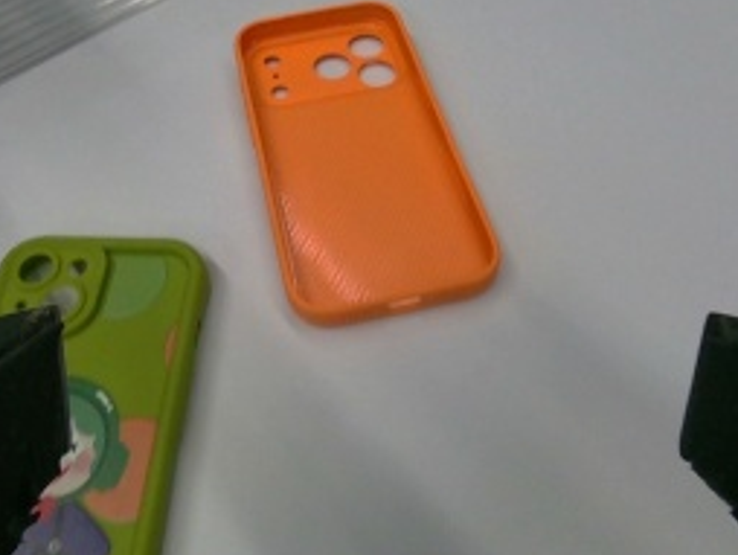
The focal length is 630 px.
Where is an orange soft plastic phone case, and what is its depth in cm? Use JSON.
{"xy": [382, 228], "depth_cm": 23.5}
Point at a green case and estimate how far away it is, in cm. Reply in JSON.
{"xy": [123, 286], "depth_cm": 21.8}
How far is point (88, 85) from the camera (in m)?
0.293
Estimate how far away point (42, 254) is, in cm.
22.6
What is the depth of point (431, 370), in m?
0.205
